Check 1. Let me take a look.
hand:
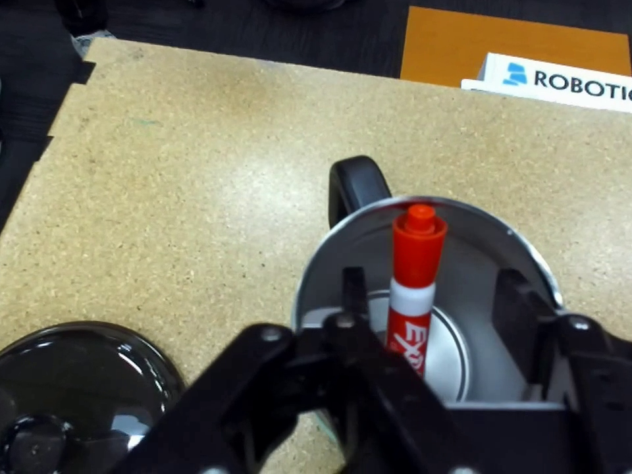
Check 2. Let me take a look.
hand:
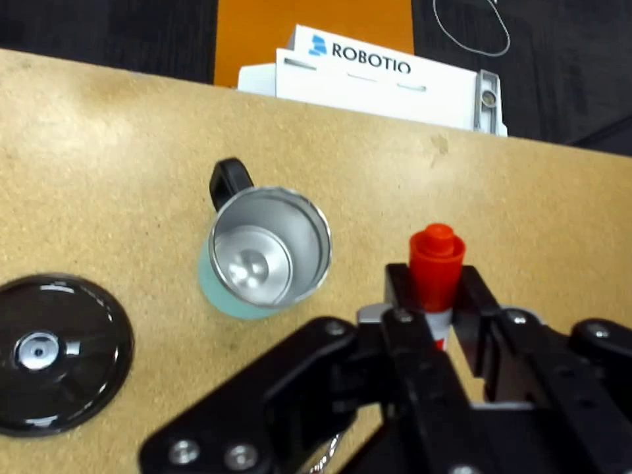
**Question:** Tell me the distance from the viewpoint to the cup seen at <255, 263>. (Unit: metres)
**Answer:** Depth: 0.371 m.

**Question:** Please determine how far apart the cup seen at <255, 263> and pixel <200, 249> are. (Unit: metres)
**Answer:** Roughly 0.088 m in a straight line.

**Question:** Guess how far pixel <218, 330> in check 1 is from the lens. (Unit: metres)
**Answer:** 0.263 m.

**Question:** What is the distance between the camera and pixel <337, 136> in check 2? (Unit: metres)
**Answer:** 0.501 m.

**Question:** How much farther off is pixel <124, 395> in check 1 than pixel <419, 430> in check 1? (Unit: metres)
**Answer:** 0.164 m, approximately.

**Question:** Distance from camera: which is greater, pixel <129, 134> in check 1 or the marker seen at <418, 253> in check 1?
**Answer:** It's pixel <129, 134> in check 1.

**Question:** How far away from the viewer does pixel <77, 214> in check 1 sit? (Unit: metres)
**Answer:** Somewhere near 0.291 m.

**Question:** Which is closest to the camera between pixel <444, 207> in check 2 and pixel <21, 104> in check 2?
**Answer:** The closer one is pixel <21, 104> in check 2.

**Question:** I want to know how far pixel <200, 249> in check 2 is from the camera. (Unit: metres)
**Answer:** Roughly 0.437 m from the viewpoint.

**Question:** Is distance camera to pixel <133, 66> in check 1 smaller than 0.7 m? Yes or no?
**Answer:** Yes

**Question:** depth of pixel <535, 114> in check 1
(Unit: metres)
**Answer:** I'd say 0.308 m.

